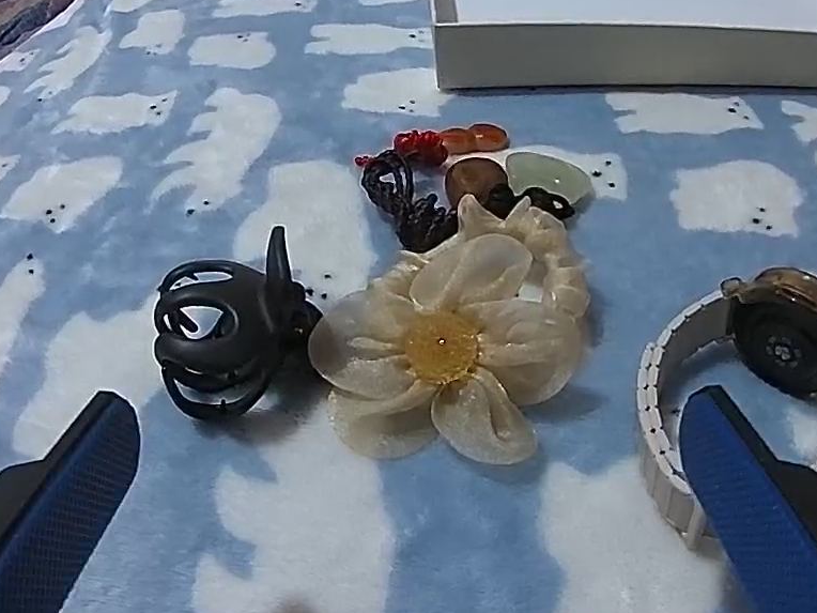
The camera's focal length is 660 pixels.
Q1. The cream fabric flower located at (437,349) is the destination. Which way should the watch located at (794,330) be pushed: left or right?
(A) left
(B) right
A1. (A)

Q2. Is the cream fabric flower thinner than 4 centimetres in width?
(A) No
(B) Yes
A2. (A)

